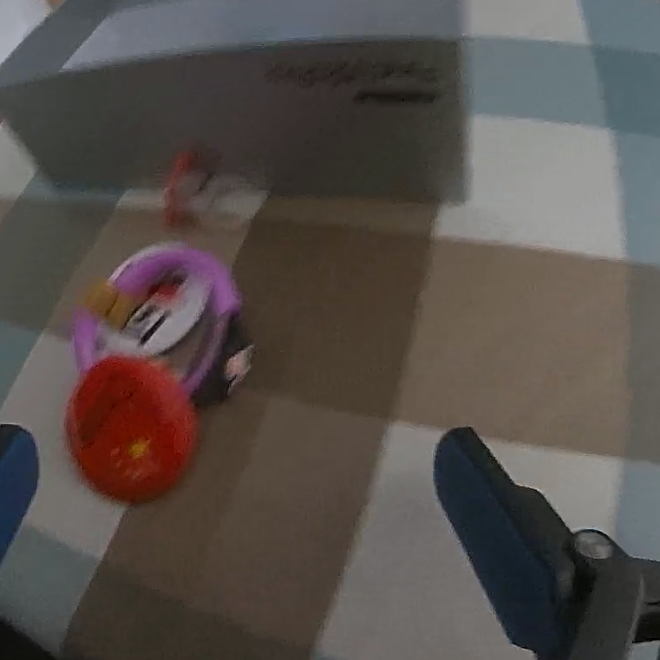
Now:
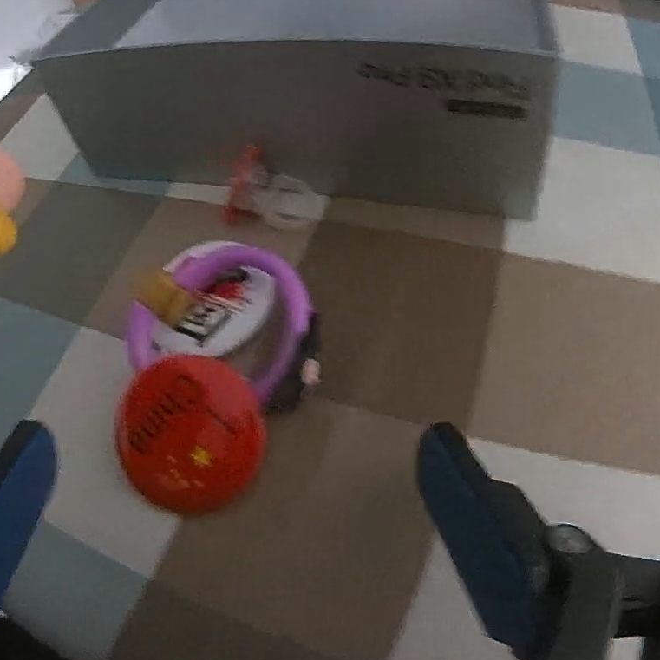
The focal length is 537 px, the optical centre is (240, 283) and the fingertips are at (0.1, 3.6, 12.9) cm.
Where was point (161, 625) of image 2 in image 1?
[111, 606]
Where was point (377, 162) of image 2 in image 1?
[307, 158]
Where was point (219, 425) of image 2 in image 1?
[155, 419]
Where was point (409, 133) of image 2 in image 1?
[329, 128]
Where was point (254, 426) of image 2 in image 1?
[186, 418]
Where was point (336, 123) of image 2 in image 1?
[258, 125]
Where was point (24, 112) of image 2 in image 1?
out of view
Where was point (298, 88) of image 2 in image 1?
[218, 95]
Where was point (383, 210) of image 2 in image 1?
[317, 204]
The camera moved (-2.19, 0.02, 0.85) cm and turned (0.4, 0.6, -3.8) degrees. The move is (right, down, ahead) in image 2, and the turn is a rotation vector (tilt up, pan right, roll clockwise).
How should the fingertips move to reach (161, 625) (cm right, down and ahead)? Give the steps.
Match in image 1: (111, 606)
Lens distortion: too large to triangulate
Depth by eye ≈ 11.3 cm
Right of the camera ≈ -2.0 cm
Down from the camera ≈ 8.5 cm
From the fingertips = (right, down, depth) - fingertips = (-2.0, 8.5, 11.3) - (0.1, 3.6, 12.9) = (-2.1, 4.9, -1.6) cm
Between the fingers? no
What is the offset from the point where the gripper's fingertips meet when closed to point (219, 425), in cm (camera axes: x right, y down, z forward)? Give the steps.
Match in image 1: (155, 419)
Lens distortion: small
Without the rotation = (155, 419) rotated by (-0.4, -0.6, 3.8) degrees = (140, 417)
Disparity in x = 140 - 219 = -79 px
Pixels from centre = 140 - 240 = -100 px
Depth = (focal length * move right - pixels from centre * move ahead) / disparity = (537 * (-2.19) - (-100) * 0.85) / (-79) = (-1176.03 - (-85)) / (-79) = -1091.03 / (-79) = 13.8 cm
Right of the camera = (x - centre x) * depth / focal length = (219 - 240) * 13.8 / 537 = -0.5 cm
Down from the camera = (y - centre y) * depth / focal length = (425 - 283) * 13.8 / 537 = 3.6 cm
From the fingertips = (right, down, depth) - fingertips = (-0.5, 3.6, 13.8) - (0.1, 3.6, 12.9) = (-0.6, 0.0, 0.9) cm
Between the fingers? maybe
